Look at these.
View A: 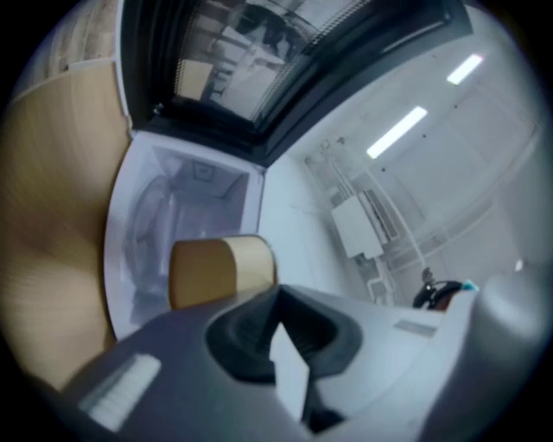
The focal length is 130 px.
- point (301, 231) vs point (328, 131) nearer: point (301, 231)
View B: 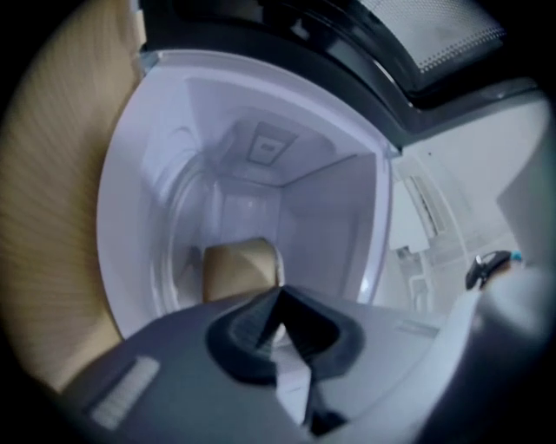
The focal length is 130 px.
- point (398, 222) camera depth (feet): 5
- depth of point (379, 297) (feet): 4
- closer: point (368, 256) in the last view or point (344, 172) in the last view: point (368, 256) in the last view
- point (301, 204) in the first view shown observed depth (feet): 7
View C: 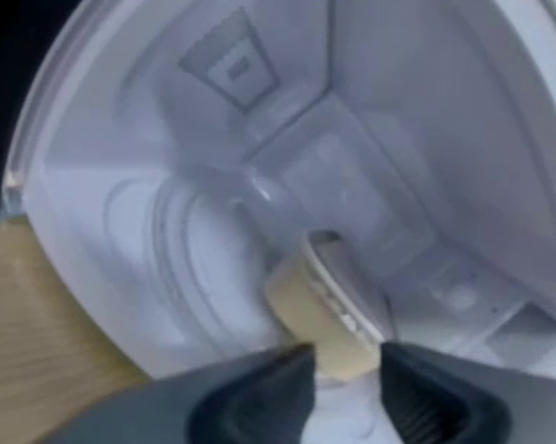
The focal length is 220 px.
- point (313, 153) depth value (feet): 1
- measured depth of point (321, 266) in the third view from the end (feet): 5
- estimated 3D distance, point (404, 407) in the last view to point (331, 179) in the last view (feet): 1
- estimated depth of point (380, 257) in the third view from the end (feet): 5
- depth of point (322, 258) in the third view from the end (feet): 6
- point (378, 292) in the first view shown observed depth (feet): 5
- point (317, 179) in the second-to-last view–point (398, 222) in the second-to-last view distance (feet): 6
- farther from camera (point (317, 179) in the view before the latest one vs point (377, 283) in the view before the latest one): point (317, 179) in the view before the latest one
